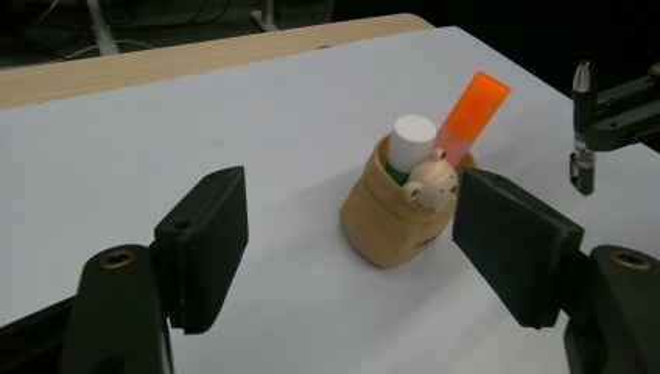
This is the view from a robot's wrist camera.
Locate an orange highlighter and estimate the distance from the camera (metres).
=> column 469, row 116, 0.22 m
wondering how long the white-capped stick is
(Unit: metres)
=> approximately 0.04 m
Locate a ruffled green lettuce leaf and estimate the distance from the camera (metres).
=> I don't see any ruffled green lettuce leaf in this image.
Find a pen and give the pixel.
=> column 582, row 130
At which pixel can you see any holder, and how far away, in metres?
=> column 382, row 226, 0.23 m
